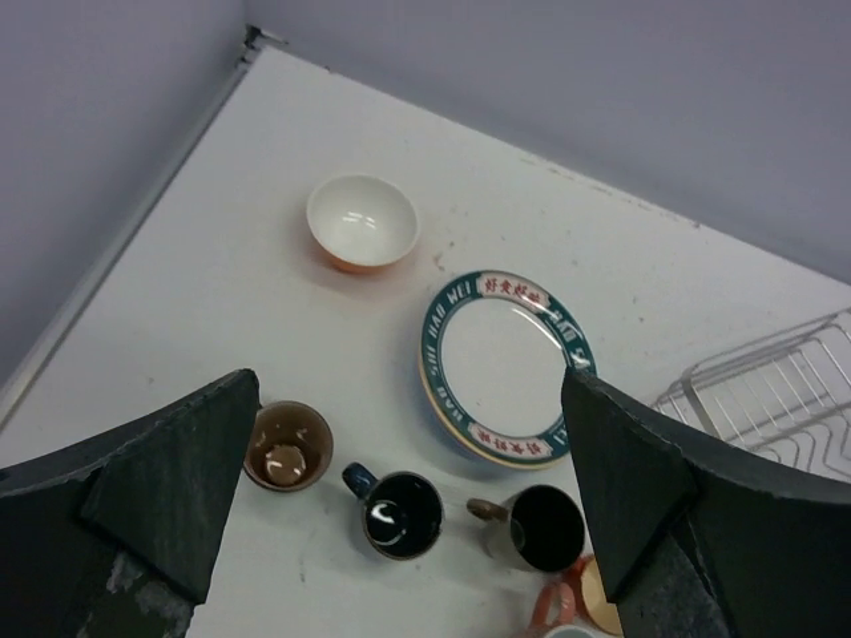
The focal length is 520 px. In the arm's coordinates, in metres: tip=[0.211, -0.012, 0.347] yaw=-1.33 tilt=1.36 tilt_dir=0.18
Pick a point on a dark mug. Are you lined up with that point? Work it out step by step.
Dark mug: pixel (536, 531)
Spot straight below the gripper: (315, 544)
Gap right in the picture: about 0.174 m
Gap up in the picture: about 0.009 m
Picture right, in the arm's axes = (cos(yaw), sin(yaw)) = (cos(-1.33), sin(-1.33)) = (0.238, -0.971)
Picture up, in the arm's axes = (-sin(yaw), cos(yaw)) = (0.971, 0.238)
Move = gap right * picture right + gap up * picture up = 0.174 * (0.238, -0.971) + 0.009 * (0.971, 0.238) = (0.050, -0.167) m
New position = tip + move = (0.211, -0.012) + (0.050, -0.167) = (0.261, -0.179) m
Distance to move = sqrt(0.050^2 + (-0.167)^2) = 0.174 m
Lined up (within 0.02 m)? 0.174 >= 0.02, so no
